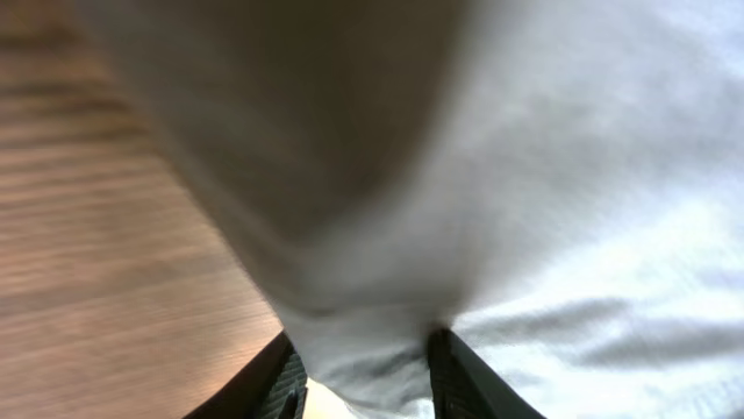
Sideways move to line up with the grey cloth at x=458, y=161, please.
Right 27 mm
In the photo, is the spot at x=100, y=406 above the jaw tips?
No
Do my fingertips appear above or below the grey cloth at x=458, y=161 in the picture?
Below
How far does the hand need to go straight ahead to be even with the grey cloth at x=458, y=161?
About 42 mm
